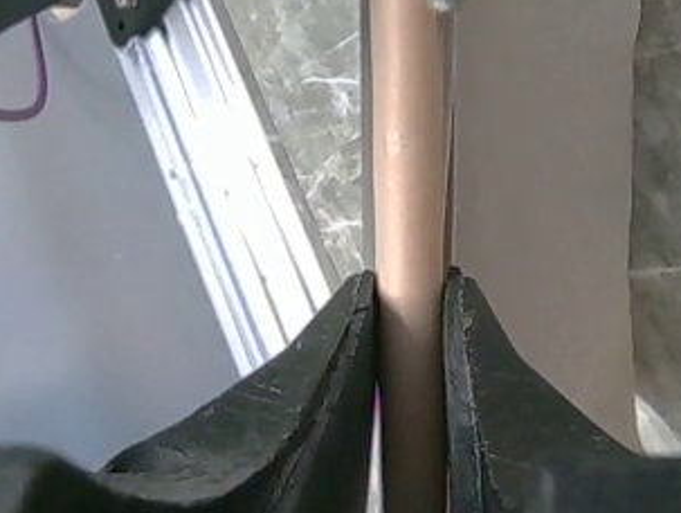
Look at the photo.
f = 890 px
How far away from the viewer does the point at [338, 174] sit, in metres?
~0.424 m
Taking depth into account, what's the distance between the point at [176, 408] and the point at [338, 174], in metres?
~0.204 m
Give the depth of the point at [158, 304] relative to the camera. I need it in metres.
~0.549 m
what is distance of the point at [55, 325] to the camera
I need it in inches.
~25.5 in
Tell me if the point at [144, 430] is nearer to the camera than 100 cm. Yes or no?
yes
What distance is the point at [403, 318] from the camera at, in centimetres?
~13.3 cm
